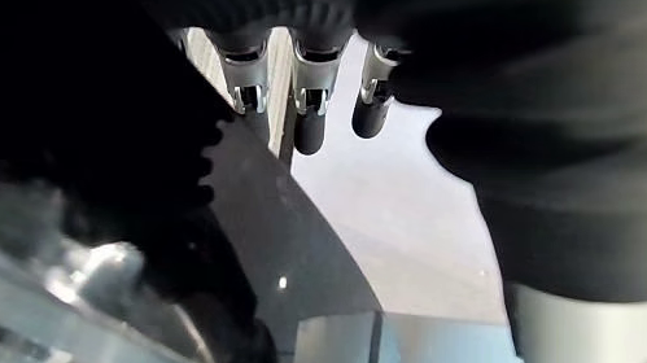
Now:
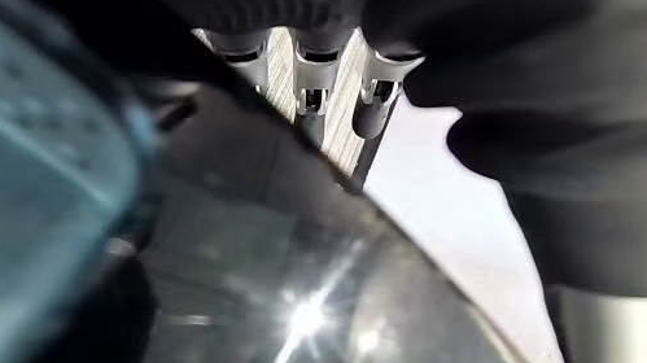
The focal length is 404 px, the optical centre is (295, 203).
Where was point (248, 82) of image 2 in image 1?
on the gripper
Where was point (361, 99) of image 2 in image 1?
on the gripper
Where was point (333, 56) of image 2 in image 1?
on the gripper
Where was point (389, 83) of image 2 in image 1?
on the gripper
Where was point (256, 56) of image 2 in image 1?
on the gripper
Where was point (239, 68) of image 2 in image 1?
on the gripper
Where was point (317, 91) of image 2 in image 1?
on the gripper
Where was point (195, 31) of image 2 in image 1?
on the gripper
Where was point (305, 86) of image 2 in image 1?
on the gripper
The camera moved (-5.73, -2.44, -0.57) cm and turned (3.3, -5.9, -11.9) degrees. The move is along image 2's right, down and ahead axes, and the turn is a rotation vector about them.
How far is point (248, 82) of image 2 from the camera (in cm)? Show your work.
Match in image 1: it moves with the camera, so can't triangulate
Depth ≈ 14.5 cm
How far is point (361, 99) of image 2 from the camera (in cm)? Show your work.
Match in image 1: it moves with the camera, so can't triangulate
Depth ≈ 15.4 cm
